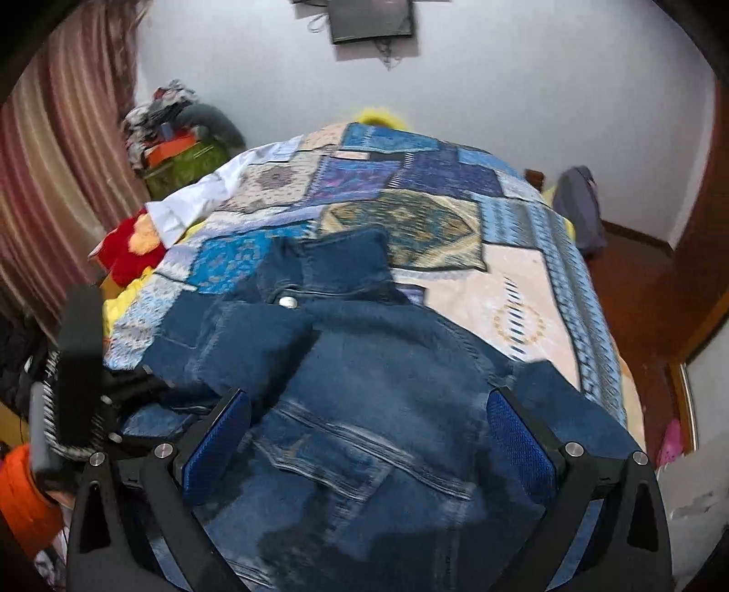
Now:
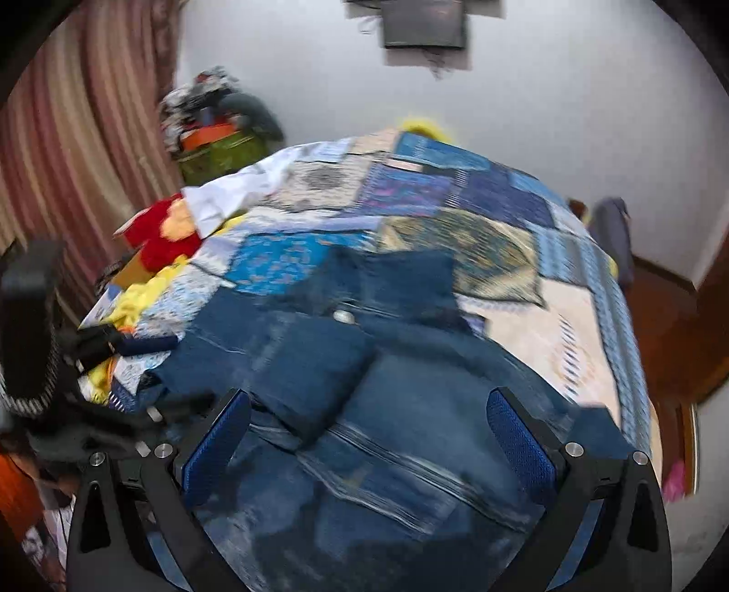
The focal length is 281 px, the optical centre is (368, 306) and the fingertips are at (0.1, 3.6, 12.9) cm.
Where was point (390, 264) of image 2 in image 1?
[326, 248]
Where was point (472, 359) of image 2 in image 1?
[405, 328]
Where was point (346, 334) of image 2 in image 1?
[286, 316]
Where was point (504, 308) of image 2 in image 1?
[443, 277]
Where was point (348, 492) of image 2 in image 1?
[285, 462]
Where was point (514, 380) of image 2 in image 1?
[449, 343]
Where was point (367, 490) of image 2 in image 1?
[303, 459]
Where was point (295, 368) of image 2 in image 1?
[236, 352]
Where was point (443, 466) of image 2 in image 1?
[379, 433]
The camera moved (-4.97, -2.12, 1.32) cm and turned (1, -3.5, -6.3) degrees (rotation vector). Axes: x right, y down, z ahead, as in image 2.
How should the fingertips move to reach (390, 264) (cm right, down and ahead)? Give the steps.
Match in image 1: (326, 248)
Lens distortion: small
Without the rotation = (326, 248) rotated by (-1, 3.5, 6.3) degrees = (350, 250)
Parallax in x = 350 − 390 = -40 px
Pixels from centre = 350 − 368 = -18 px
Depth = (focal length × move right − pixels from centre × move ahead) / parallax = (281 × (-4.97) − (-18) × 1.32) / (-40) = (-1396.57 − (-23.76)) / (-40) = -1372.81 / (-40) = 34.3 cm
Right of the camera = (x − centre x) × depth / focal length = (390 − 368) × 34.3 / 281 = 2.7 cm
Down from the camera = (y − centre y) × depth / focal length = (264 − 306) × 34.3 / 281 = -5.1 cm
Offset = (right, down, depth) − fingertips = (2.7, -5.1, 34.3) − (0.1, 3.6, 12.9) = (2.6, -8.7, 21.4) cm
Between the fingers? no
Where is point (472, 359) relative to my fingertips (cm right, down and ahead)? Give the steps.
Match in image 1: (405, 328)
Lens distortion: too large to triangulate
Estimated depth ≈ 24.9 cm
Right of the camera ≈ 9.8 cm
Down from the camera ≈ 5.0 cm
Offset = (right, down, depth) − fingertips = (9.8, 5.0, 24.9) − (0.1, 3.6, 12.9) = (9.7, 1.4, 12.0) cm
Between the fingers? no
